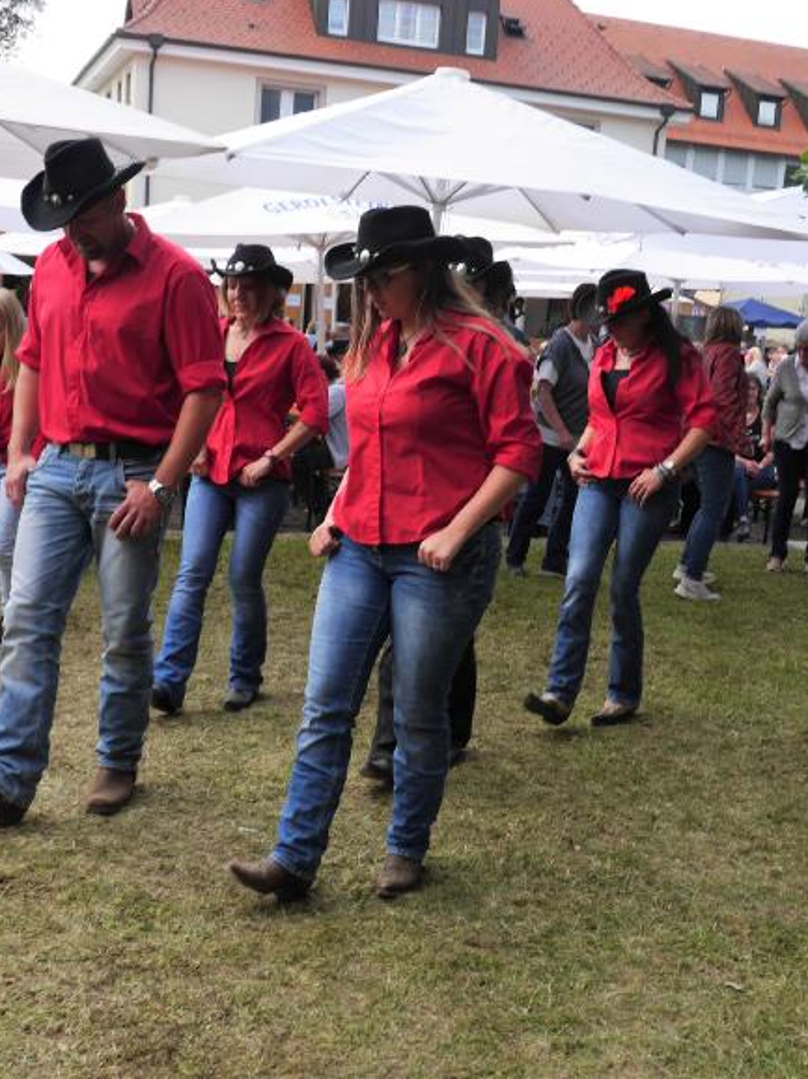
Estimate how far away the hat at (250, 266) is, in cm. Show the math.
Edges: (218, 270), (291, 285)
Actual span ≈ 26.2 cm
Apparent span = sqrt((291 - 218)^2 + (285 - 270)^2) = 75 px
Focal length ≈ 1210 px
Distance = focal length * actual span / apparent span = 1210 * 26.2 / 75 = 422.7 cm
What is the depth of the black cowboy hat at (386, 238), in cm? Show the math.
Edges: (322, 265), (462, 243)
Actual span ≈ 34.0 cm
Apparent span = sqrt((462 - 322)^2 + (265 - 243)^2) = 142 px
Distance = focal length * actual span / apparent span = 1210 * 34.0 / 142 = 289.7 cm
